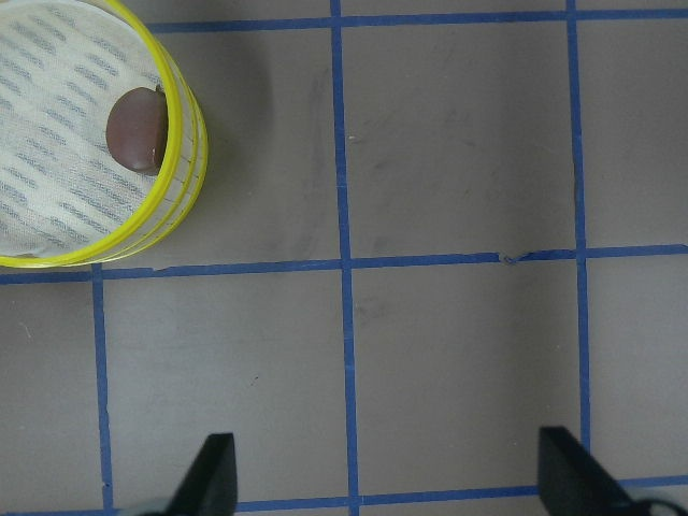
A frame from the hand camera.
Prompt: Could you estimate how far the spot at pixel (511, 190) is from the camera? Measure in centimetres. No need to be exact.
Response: 50 cm

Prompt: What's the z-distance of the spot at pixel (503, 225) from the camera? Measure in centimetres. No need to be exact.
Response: 50 cm

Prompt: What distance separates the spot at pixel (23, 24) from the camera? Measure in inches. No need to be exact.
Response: 16 in

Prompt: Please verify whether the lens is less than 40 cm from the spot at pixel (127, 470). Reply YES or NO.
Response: NO

